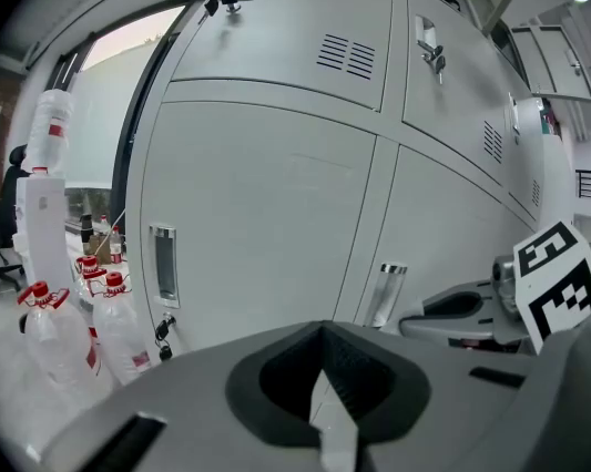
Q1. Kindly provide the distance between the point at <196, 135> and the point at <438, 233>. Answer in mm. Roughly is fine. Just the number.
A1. 321

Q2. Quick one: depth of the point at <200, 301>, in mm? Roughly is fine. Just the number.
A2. 193

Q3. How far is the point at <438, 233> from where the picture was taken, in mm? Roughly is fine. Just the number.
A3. 179

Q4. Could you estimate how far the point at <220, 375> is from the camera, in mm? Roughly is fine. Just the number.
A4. 51

